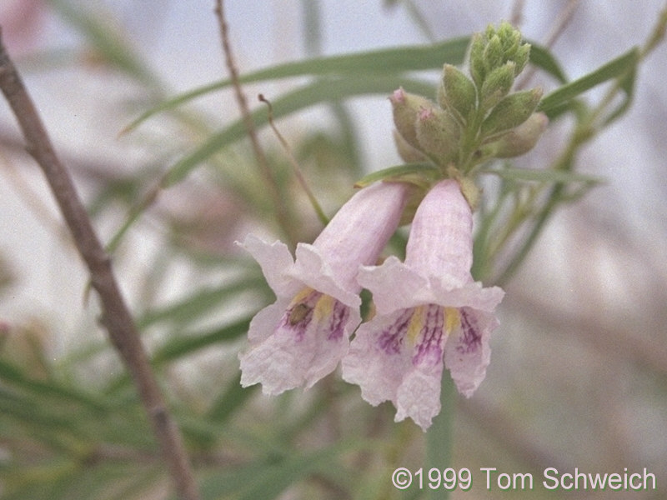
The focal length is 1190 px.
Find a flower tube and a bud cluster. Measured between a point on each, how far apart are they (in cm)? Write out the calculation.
Flower tube: at (425, 314), depth ≈ 15.0 cm
Bud cluster: at (473, 109), depth ≈ 15.4 cm
Difference across the image ≈ 2.7 cm
Depth difference = 15.4 - 15.0 = 0.4 cm
Total distance = √(difference across the image² + depth difference²) = √(2.7² + 0.4²) = 2.7 cm
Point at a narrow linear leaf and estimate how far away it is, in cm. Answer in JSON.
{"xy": [357, 67], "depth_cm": 19.4}
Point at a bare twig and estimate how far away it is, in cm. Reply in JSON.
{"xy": [294, 164], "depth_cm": 17.5}
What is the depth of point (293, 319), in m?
0.15
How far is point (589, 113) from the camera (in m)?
0.22
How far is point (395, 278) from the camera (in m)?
0.14
